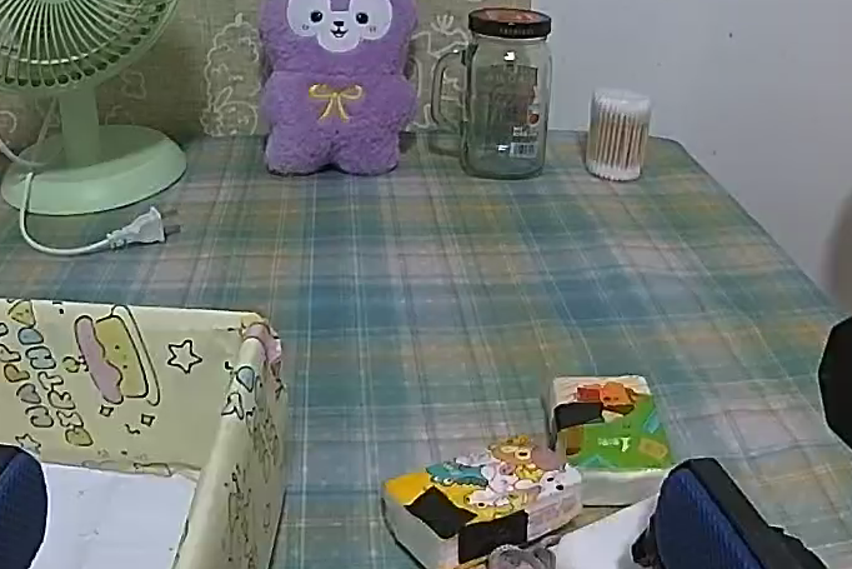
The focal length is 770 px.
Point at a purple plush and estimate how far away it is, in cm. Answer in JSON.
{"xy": [339, 68], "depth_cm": 64.2}
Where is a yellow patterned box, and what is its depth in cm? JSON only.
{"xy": [120, 540], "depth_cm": 29.9}
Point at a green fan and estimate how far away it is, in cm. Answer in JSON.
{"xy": [58, 14], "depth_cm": 50.6}
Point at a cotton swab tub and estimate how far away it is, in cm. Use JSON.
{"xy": [619, 139], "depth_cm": 64.9}
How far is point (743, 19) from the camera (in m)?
0.718
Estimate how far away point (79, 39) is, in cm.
52.7
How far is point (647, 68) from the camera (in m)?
0.743
